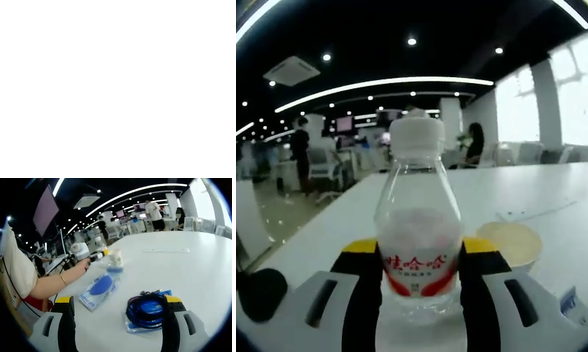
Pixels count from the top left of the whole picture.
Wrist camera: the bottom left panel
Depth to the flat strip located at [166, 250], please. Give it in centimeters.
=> 38.1 cm
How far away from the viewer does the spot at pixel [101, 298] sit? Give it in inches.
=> 9.7 in
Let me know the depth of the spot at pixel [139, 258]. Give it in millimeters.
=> 402 mm
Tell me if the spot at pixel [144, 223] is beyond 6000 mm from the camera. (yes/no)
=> No
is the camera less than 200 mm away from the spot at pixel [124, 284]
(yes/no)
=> No
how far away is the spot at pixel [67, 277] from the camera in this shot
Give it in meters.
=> 0.241 m
